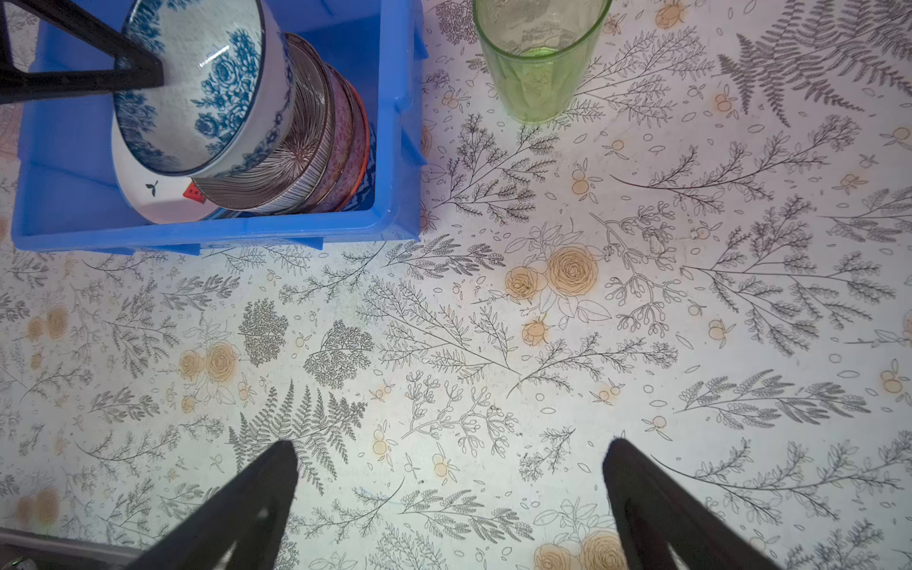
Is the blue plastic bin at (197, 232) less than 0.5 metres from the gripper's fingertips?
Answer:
Yes
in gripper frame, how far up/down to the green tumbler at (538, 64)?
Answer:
0.108 metres up
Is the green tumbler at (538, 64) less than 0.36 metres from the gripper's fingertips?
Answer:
Yes
